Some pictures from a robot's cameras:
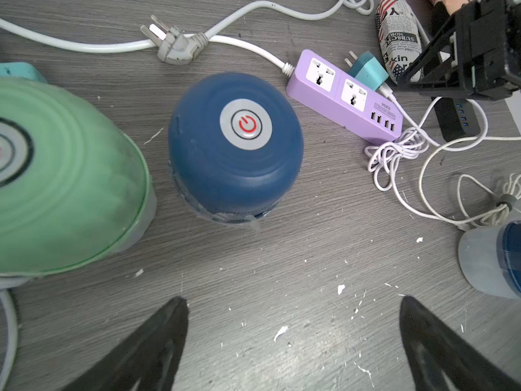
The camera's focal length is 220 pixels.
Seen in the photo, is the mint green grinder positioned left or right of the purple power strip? left
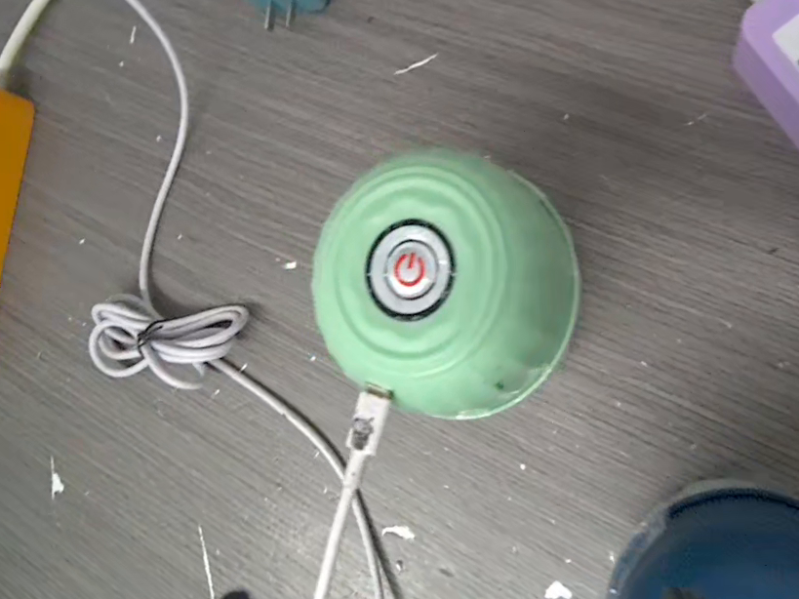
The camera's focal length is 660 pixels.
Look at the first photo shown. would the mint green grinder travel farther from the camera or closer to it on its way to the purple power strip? farther
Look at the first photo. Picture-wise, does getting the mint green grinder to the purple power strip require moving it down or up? up
